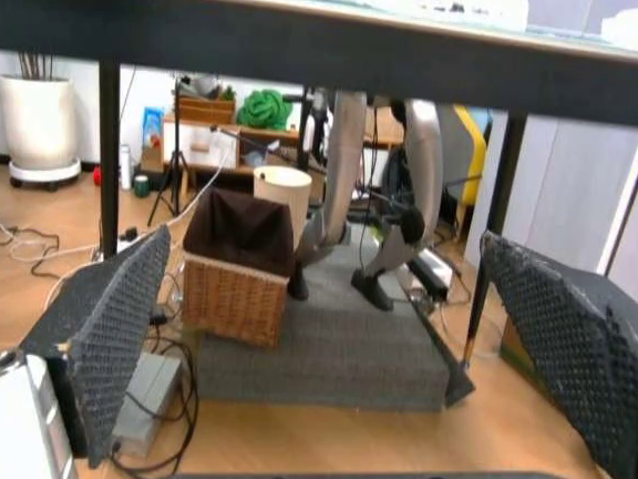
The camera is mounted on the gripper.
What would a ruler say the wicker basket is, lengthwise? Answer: 288 mm
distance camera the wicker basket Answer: 1046 mm
